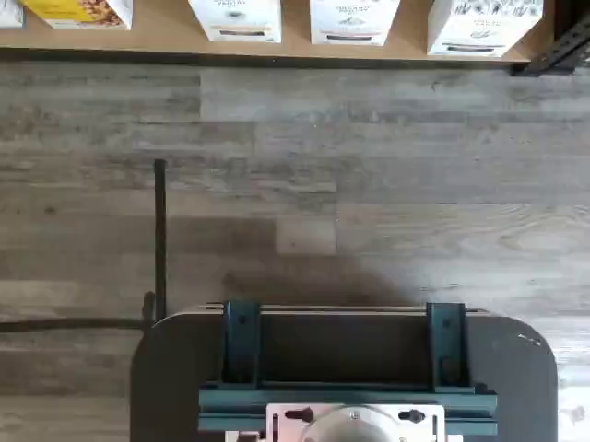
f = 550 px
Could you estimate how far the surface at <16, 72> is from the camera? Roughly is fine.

~40 inches

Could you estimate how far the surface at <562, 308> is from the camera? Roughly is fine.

~39 inches

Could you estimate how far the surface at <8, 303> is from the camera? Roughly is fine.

~40 inches

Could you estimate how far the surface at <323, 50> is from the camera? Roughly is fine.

~37 inches

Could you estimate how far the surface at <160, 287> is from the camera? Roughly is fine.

~40 inches

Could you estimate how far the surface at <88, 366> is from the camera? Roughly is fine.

~40 inches

